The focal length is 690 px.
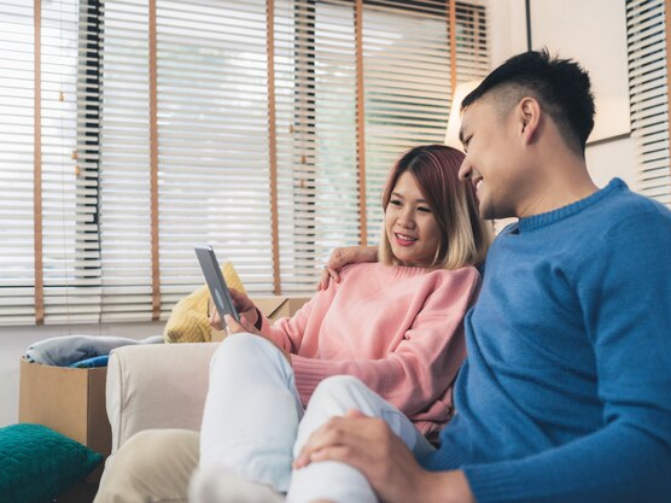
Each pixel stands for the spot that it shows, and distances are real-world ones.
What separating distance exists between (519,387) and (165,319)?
238 cm

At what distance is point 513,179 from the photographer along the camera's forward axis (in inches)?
43.9

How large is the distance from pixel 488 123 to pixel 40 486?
129 centimetres

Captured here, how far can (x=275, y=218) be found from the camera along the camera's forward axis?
331 cm

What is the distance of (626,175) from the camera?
298 centimetres

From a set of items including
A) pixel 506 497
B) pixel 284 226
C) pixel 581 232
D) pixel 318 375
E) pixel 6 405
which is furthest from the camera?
pixel 284 226

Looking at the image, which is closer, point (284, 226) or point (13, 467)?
point (13, 467)

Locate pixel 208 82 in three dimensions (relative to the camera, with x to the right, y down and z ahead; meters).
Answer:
(-0.60, -0.80, 3.27)

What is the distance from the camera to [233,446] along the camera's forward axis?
2.68 feet

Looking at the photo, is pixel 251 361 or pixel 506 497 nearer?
pixel 506 497

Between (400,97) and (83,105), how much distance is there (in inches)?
62.2

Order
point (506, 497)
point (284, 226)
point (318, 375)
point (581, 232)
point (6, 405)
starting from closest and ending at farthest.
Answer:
point (506, 497) → point (581, 232) → point (318, 375) → point (6, 405) → point (284, 226)

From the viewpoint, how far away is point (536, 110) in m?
1.11

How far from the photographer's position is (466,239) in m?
1.50

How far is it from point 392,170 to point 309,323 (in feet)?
1.38

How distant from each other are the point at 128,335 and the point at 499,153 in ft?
7.65

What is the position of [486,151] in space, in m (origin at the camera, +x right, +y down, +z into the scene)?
(0.25, -0.17, 1.15)

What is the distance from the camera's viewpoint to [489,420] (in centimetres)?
98

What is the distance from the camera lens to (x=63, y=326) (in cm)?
295

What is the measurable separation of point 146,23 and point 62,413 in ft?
6.29

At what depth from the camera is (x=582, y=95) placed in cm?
115

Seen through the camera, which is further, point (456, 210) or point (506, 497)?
point (456, 210)

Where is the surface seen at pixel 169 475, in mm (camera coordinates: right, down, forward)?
(-255, 344, 1057)
